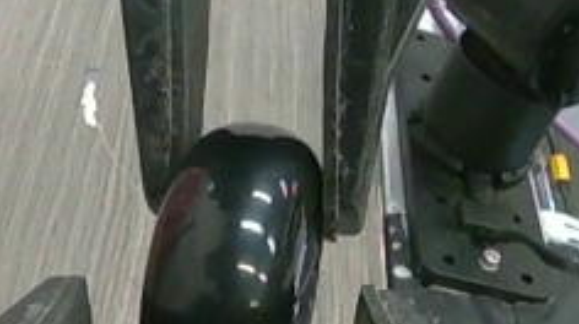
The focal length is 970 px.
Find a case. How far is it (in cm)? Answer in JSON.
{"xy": [231, 290], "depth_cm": 12.3}
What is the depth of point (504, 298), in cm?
45.0
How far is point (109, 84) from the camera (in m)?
0.485
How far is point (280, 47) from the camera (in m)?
0.550
